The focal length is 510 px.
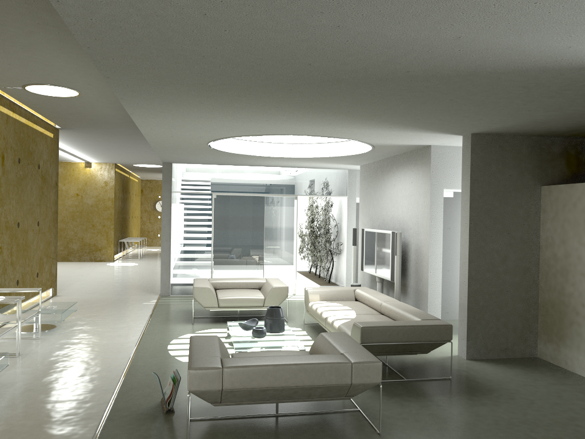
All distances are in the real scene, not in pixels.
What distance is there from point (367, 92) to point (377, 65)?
0.74 meters

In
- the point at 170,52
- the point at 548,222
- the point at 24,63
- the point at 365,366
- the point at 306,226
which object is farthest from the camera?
the point at 306,226

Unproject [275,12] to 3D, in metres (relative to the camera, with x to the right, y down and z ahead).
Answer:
(-0.08, -1.03, 2.53)

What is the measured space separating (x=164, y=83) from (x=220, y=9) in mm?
1587

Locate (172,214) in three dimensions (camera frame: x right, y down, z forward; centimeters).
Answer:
(-244, -10, 1030)

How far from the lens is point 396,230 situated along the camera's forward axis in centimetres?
825

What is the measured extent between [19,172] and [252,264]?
4661 mm

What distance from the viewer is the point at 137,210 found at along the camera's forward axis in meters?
23.4

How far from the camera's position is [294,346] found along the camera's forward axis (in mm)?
5740

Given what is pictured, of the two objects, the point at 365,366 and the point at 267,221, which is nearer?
the point at 365,366

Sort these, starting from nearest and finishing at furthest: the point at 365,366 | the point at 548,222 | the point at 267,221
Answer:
the point at 365,366 < the point at 548,222 < the point at 267,221

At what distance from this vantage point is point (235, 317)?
27.1ft

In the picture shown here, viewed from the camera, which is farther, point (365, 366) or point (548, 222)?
point (548, 222)

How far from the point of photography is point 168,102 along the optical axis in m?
4.65

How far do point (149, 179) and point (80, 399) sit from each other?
21166 millimetres

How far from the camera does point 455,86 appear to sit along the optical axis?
3.87 meters

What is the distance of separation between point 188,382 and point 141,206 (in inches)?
873

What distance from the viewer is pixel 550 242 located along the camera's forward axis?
19.8 ft

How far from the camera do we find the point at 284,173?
35.1ft

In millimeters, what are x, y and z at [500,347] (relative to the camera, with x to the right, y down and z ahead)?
(2521, 1553, 6135)

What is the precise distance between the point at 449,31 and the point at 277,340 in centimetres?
421

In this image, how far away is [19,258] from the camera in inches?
314

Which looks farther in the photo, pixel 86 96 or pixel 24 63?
pixel 86 96
